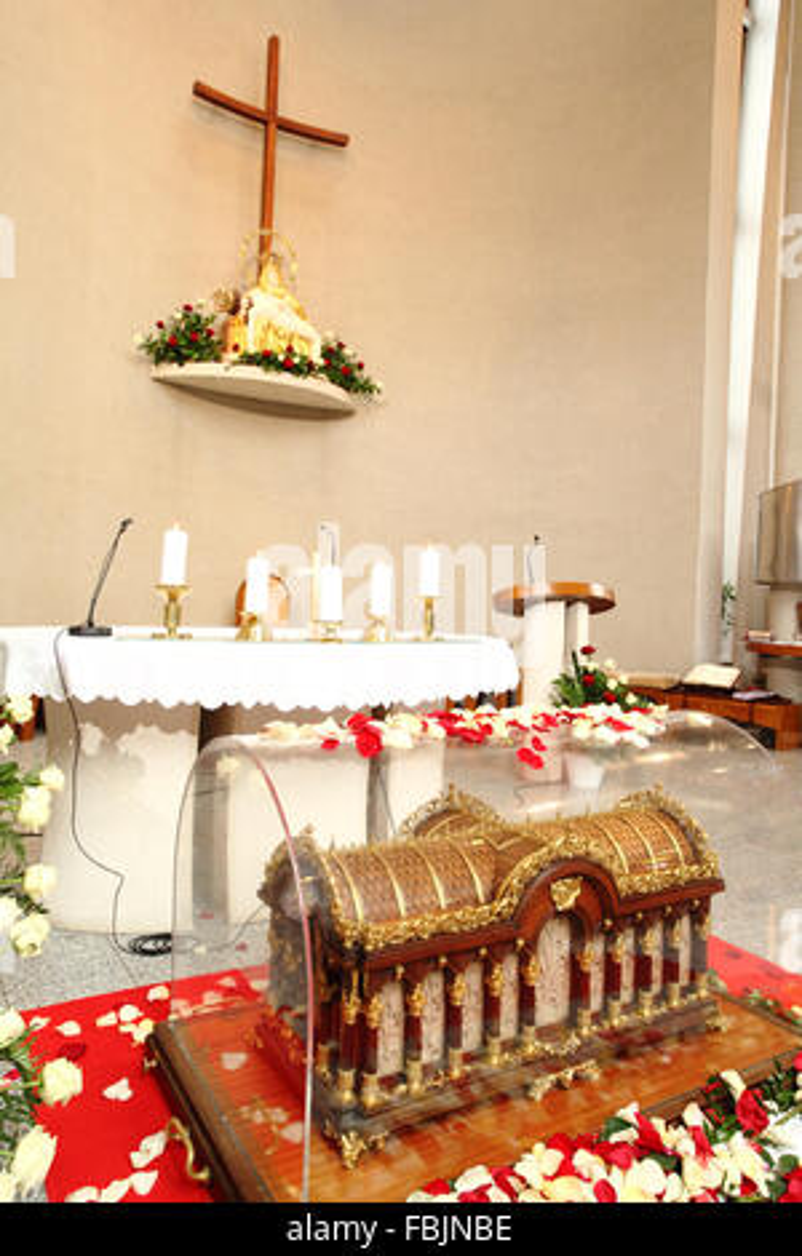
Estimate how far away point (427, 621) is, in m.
3.26
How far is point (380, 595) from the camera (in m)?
3.05
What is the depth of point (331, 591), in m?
2.90
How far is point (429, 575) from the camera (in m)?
3.15
